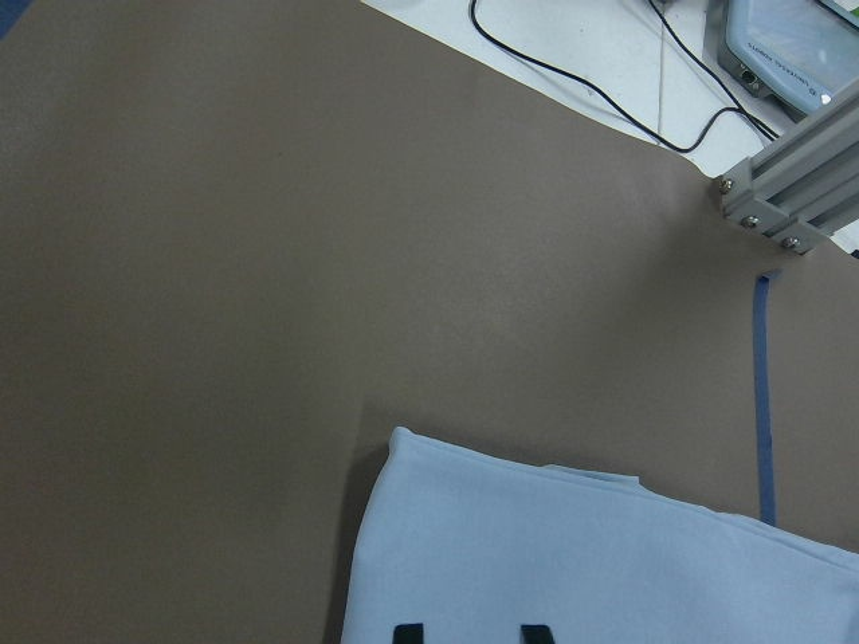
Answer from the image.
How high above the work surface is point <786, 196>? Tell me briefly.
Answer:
Relative to the work surface, the height of point <786, 196> is 3.6 centimetres.
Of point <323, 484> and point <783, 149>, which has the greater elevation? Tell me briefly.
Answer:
The one that's higher is point <783, 149>.
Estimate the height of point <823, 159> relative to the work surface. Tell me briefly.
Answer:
Measured up from the work surface, point <823, 159> is at 6.6 centimetres.
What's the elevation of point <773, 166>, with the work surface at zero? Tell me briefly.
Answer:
Measured up from the work surface, point <773, 166> is at 4.1 centimetres.
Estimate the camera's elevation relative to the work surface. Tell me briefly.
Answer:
The lens's height over the work surface is 23.1 centimetres.
